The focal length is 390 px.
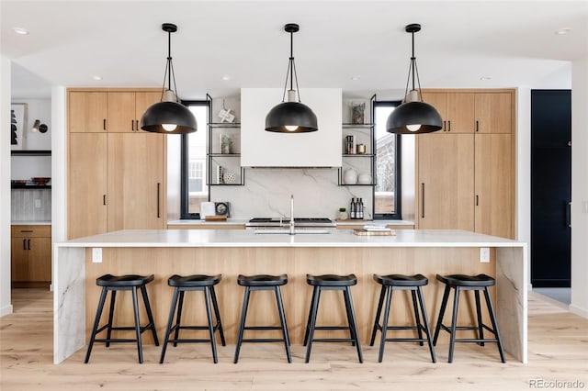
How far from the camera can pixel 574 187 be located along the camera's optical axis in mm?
4043

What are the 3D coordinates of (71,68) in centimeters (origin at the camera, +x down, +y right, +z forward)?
(-136, -238, 419)

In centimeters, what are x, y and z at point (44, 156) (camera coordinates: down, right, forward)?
(-55, -352, 554)

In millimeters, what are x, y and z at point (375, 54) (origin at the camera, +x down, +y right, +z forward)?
(-1361, 785, 3785)

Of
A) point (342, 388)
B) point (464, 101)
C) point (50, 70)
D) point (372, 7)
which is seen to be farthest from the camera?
point (464, 101)

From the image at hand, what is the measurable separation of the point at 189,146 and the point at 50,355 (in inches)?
128

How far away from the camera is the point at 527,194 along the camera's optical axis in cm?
500

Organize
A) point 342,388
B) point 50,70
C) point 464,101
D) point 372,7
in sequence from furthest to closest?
point 464,101
point 50,70
point 372,7
point 342,388

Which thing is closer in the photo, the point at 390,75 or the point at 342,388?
the point at 342,388

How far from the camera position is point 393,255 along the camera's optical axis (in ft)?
10.2

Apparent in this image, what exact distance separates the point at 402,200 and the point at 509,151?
4.80ft

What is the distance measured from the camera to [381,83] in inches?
185

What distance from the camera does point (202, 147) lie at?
550cm

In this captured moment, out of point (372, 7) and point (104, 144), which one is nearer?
point (372, 7)

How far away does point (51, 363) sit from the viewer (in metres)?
2.73

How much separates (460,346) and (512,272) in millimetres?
705

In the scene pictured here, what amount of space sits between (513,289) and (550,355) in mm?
570

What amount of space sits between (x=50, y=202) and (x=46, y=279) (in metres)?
1.13

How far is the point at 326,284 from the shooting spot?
273cm

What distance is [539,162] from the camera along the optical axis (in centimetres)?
517

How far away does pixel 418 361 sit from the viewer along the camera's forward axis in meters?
2.78

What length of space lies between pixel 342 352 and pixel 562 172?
418cm

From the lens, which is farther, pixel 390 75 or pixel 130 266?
pixel 390 75
